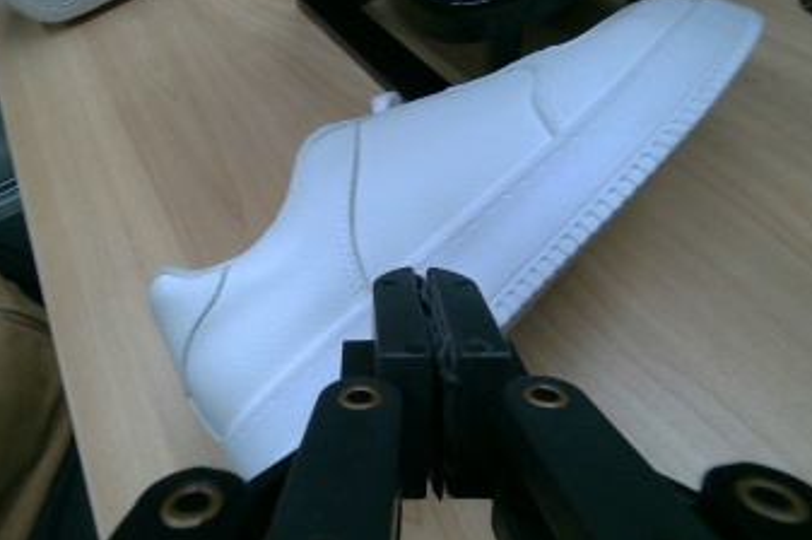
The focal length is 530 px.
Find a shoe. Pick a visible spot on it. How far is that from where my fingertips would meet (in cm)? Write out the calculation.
Where the fingertips would meet: pixel (416, 305), depth ≈ 11.2 cm
Shoe: pixel (471, 184), depth ≈ 16.7 cm
Ahead = object depth - fingertip depth = 16.7 - 11.2 = 5.5 cm
Right of the fingertips ≈ 2.2 cm
Down from the fingertips ≈ -3.5 cm
Total distance = √(ahead² + right² + down²) = √(5.5² + 2.2² + (-3.5)²) = 6.9 cm
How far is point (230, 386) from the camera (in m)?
0.161
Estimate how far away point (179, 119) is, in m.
0.374
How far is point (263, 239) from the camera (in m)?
0.171
